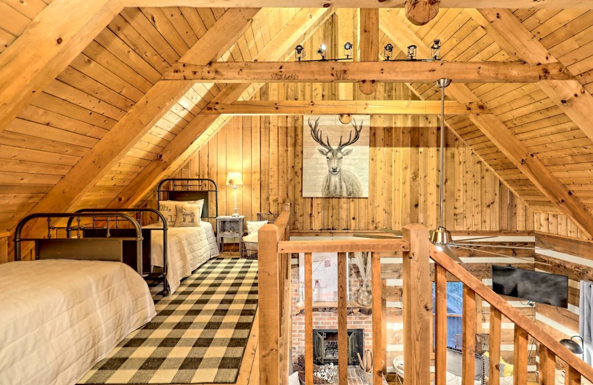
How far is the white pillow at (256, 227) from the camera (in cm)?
460.9
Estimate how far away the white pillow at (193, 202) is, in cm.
452.7
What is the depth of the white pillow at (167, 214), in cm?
409.4
